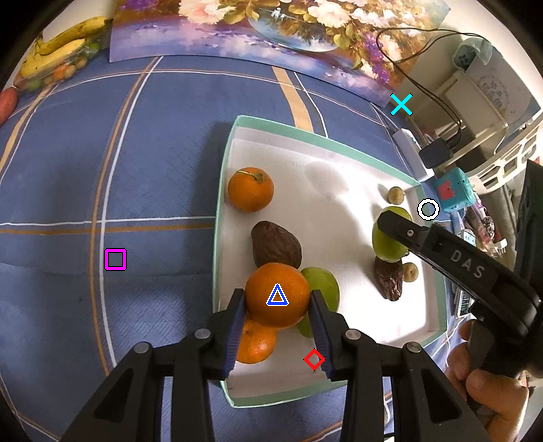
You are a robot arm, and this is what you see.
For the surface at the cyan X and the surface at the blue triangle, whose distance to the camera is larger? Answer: The surface at the cyan X
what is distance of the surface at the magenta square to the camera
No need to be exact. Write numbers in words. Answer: Five inches
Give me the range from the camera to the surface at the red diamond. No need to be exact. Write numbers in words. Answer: Six inches
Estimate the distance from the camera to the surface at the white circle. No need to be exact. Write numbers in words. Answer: Ten inches
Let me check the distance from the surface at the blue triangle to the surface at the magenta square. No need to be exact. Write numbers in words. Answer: Five inches
